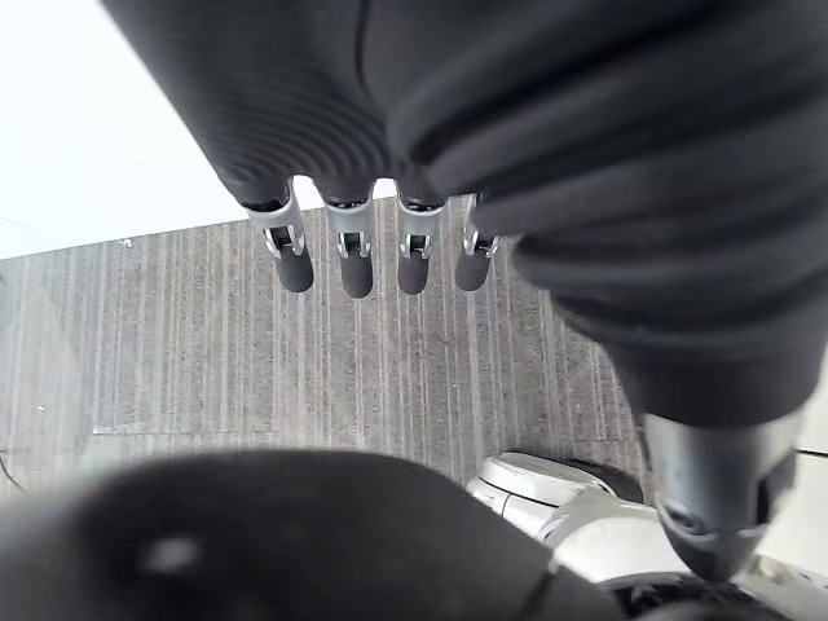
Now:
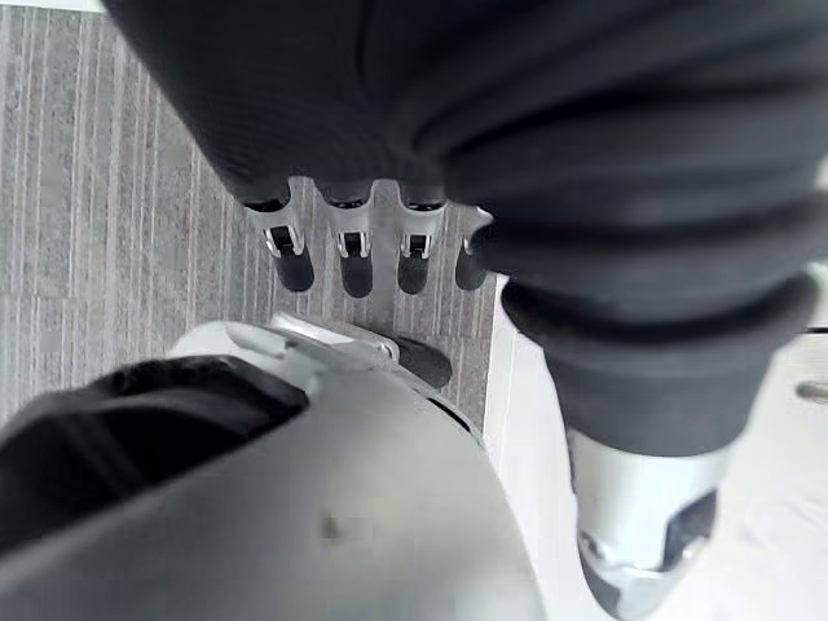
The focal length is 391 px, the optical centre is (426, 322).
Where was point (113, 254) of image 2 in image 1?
[302, 392]
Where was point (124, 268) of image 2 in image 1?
[310, 403]
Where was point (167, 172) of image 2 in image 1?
[337, 320]
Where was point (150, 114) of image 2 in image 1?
[323, 278]
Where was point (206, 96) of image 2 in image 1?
on the gripper
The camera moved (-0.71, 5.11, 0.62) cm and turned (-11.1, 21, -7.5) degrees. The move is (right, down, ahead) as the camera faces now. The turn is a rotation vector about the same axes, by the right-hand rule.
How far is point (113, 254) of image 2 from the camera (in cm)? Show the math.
Match in image 1: (302, 392)
Lens distortion: small
Corrected for the turn = (302, 392) rotated by (11.1, -21, 7.5) degrees = (112, 291)
Parallax in y = 291 - 254 = 37 px
Pixels from centre = 291 - 322 = -31 px
Depth = (focal length · move down - pixels from centre · move ahead) / parallax = (391 · 5.11 - (-31) · 0.62) / 37 = (1998.01 - (-19.22)) / 37 = 2017.23 / 37 = 54.5 cm
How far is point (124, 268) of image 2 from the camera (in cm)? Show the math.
Match in image 1: (310, 403)
Lens distortion: small
Corrected for the turn = (310, 403) rotated by (11.1, -21, 7.5) degrees = (123, 305)
Parallax in y = 305 - 268 = 37 px
Pixels from centre = 305 - 322 = -17 px
Depth = (focal length · move down - pixels from centre · move ahead) / parallax = (391 · 5.11 - (-17) · 0.62) / 37 = (1998.01 - (-10.54)) / 37 = 2008.55 / 37 = 54.3 cm
